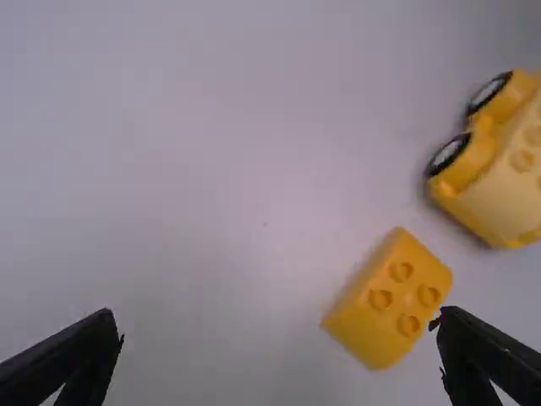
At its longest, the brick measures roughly 6.0 cm.
